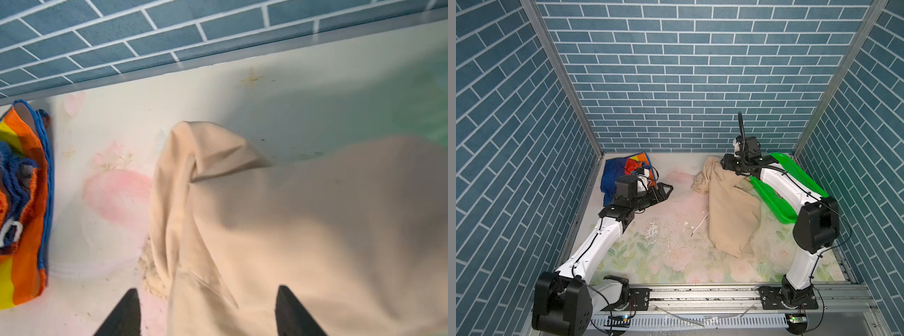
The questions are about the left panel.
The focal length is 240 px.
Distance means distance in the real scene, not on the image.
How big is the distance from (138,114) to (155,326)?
0.279m

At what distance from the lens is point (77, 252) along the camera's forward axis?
34.3cm

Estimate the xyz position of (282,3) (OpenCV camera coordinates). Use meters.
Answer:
(0.069, -0.184, 0.286)

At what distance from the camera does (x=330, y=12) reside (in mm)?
293

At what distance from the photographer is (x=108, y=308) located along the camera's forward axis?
1.019 ft

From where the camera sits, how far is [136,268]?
31.3cm

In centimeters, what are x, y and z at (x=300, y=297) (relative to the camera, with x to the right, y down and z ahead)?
(4.7, 7.7, 16.1)

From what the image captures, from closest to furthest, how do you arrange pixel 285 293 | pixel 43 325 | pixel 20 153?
pixel 285 293
pixel 43 325
pixel 20 153

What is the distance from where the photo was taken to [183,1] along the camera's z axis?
0.290 m

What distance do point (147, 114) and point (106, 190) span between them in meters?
0.128

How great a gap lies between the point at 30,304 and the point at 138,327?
392 mm

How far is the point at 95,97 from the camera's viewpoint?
414mm

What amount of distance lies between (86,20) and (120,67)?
92 mm

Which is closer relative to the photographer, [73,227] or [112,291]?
[112,291]

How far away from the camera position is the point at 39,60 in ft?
1.287

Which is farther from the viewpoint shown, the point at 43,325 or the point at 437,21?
the point at 43,325

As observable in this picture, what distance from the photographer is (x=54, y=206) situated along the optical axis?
1.230 ft

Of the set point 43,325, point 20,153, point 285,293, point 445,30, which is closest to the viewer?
point 285,293

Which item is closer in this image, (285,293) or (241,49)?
(285,293)

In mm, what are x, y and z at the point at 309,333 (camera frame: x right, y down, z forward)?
(24, 44, 73)

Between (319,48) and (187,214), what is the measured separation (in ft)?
0.889

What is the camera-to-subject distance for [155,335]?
28.6cm

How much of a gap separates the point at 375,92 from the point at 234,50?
191 mm
